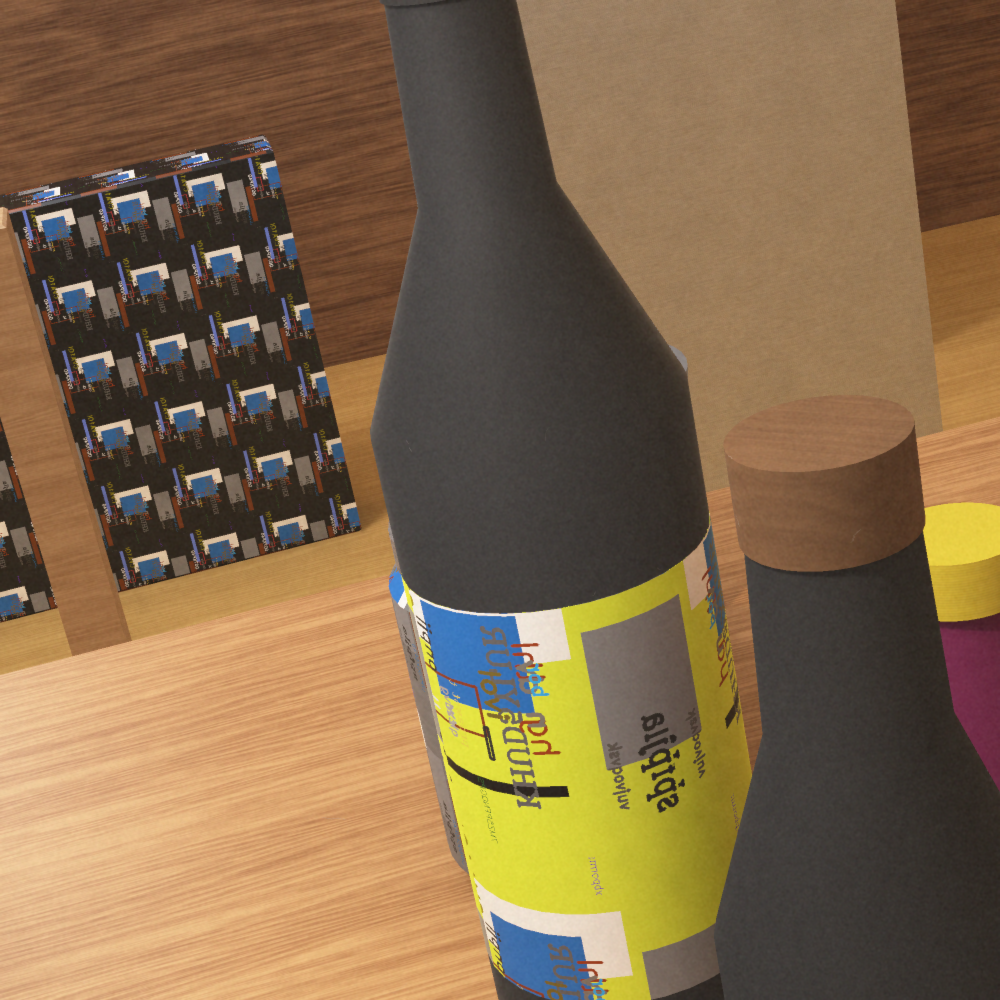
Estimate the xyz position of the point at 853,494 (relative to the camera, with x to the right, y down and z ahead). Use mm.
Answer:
(54, -1, 319)

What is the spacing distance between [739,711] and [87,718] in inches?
14.10

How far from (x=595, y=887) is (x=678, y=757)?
3.8 cm

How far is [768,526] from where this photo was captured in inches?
12.83

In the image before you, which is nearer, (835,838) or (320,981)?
(835,838)

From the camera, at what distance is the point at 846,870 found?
34.0 centimetres

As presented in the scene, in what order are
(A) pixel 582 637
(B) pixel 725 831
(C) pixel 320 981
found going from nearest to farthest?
(A) pixel 582 637
(B) pixel 725 831
(C) pixel 320 981

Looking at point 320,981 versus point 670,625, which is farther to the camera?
point 320,981

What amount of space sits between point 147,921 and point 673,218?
156.1cm

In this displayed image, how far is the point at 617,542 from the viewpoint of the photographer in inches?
18.58

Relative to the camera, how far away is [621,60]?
207.2 centimetres

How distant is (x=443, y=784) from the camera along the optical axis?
0.636 m

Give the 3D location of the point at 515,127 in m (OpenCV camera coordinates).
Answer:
(0.003, -0.081, 0.457)

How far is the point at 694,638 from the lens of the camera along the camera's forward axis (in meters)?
0.493

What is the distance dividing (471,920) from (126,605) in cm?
258.0

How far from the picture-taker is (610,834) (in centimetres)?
49.8

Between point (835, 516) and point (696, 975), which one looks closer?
point (835, 516)

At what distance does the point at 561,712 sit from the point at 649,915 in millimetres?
60

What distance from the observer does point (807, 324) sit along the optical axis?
221.3 centimetres

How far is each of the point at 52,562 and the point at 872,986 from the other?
2.276m

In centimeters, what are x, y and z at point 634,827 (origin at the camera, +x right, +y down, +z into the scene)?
(3.2, 7.8, 49.8)

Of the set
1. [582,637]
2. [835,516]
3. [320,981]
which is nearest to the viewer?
[835,516]

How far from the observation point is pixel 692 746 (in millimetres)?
499
